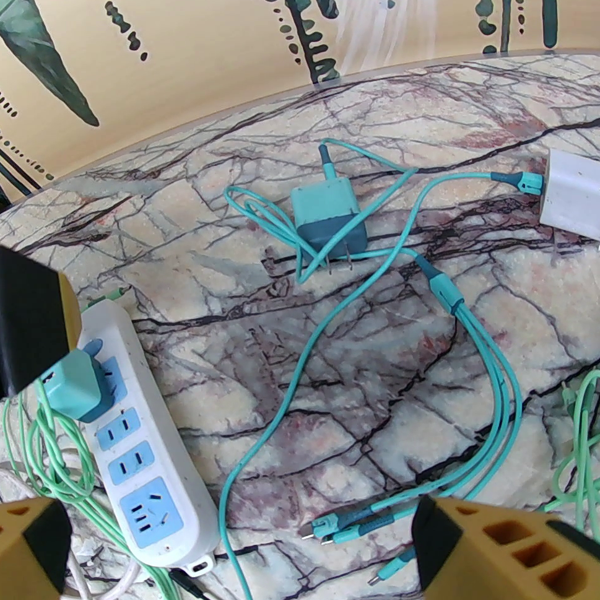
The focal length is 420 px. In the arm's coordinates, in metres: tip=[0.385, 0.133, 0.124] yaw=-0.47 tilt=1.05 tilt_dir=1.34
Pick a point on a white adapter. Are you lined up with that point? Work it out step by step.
White adapter: pixel (578, 194)
Spot straight below the gripper: (343, 499)
Gap right in the image ≈ 0.175 m
Gap up in the image ≈ 0.136 m
Image right, in the arm's axes = (cos(yaw), sin(yaw)) = (cos(-0.47), sin(-0.47)) = (0.892, -0.453)
Image up, in the arm's axes = (-sin(yaw), cos(yaw)) = (0.453, 0.892)
Move = gap right · image right + gap up · image up = 0.175 · (0.892, -0.453) + 0.136 · (0.453, 0.892) = (0.218, 0.042) m
Goal = tip + move = (0.385, 0.133) + (0.218, 0.042) = (0.603, 0.175) m
Length of the move = √(0.218² + 0.042²) = 0.222 m
Lined up (within 0.02 m)? 0.222 ≥ 0.02, so no
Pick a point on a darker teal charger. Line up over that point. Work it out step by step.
Darker teal charger: pixel (327, 215)
Spot straight below the gripper: (343, 499)
Gap right in the image ≈ 0.012 m (measured parallel to the ground, though from here the point appears left of the landing spot)
Gap up in the image ≈ 0.157 m
Image right, in the arm's axes = (cos(yaw), sin(yaw)) = (cos(-0.47), sin(-0.47)) = (0.892, -0.453)
Image up, in the arm's axes = (-sin(yaw), cos(yaw)) = (0.453, 0.892)
Move = gap right · image right + gap up · image up = 0.012 · (0.892, -0.453) + 0.157 · (0.453, 0.892) = (0.082, 0.135) m
Goal = tip + move = (0.385, 0.133) + (0.082, 0.135) = (0.467, 0.268) m
Length of the move = √(0.082² + 0.135²) = 0.158 m
Lined up before moving (within 0.02 m)? 0.158 ≥ 0.02, so no
